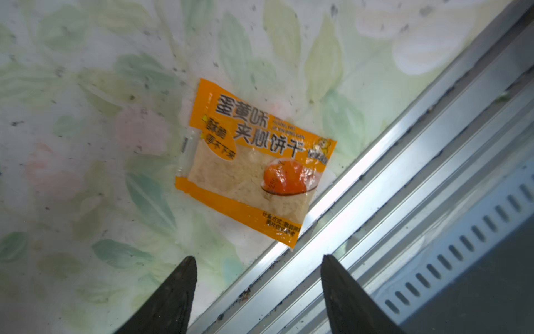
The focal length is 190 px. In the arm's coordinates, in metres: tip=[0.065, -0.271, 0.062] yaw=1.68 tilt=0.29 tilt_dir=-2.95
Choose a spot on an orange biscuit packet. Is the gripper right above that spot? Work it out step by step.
Orange biscuit packet: at (254, 165)
Where the gripper would land: (262, 229)
Gap right in the picture ≈ -0.005 m
Gap up in the picture ≈ 0.043 m
Picture right, in the arm's axes = (cos(yaw), sin(yaw)) = (cos(1.68), sin(1.68)) = (-0.109, 0.994)
Picture up, in the arm's axes = (-sin(yaw), cos(yaw)) = (-0.994, -0.109)
Move = gap right × picture right + gap up × picture up = -0.005 × (-0.109, 0.994) + 0.043 × (-0.994, -0.109) = (-0.042, -0.010) m
Goal = tip + move = (0.065, -0.271) + (-0.042, -0.010) = (0.023, -0.281) m
Length of the move = √((-0.042)² + (-0.010)²) = 0.043 m
Lined up (within 0.02 m)? 0.043 ≥ 0.02, so no
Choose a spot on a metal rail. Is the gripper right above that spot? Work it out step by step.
Metal rail: at (375, 202)
Where the gripper would land: (262, 229)
Gap right in the picture ≈ 0.085 m
Gap up in the picture ≈ 0.013 m
Picture right, in the arm's axes = (cos(yaw), sin(yaw)) = (cos(1.68), sin(1.68)) = (-0.109, 0.994)
Picture up, in the arm's axes = (-sin(yaw), cos(yaw)) = (-0.994, -0.109)
Move = gap right × picture right + gap up × picture up = 0.085 × (-0.109, 0.994) + 0.013 × (-0.994, -0.109) = (-0.022, 0.083) m
Goal = tip + move = (0.065, -0.271) + (-0.022, 0.083) = (0.043, -0.188) m
Length of the move = √((-0.022)² + 0.083²) = 0.086 m
Lined up (within 0.02 m)? 0.086 ≥ 0.02, so no
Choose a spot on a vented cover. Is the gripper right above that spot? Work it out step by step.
Vented cover: at (462, 246)
Where the gripper would land: (262, 229)
Gap right in the picture ≈ 0.155 m
Gap up in the picture ≈ -0.020 m
Picture right, in the arm's axes = (cos(yaw), sin(yaw)) = (cos(1.68), sin(1.68)) = (-0.109, 0.994)
Picture up, in the arm's axes = (-sin(yaw), cos(yaw)) = (-0.994, -0.109)
Move = gap right × picture right + gap up × picture up = 0.155 × (-0.109, 0.994) + (-0.020) × (-0.994, -0.109) = (0.003, 0.156) m
Goal = tip + move = (0.065, -0.271) + (0.003, 0.156) = (0.068, -0.115) m
Length of the move = √(0.003² + 0.156²) = 0.156 m
Lined up (within 0.02 m)? 0.156 ≥ 0.02, so no
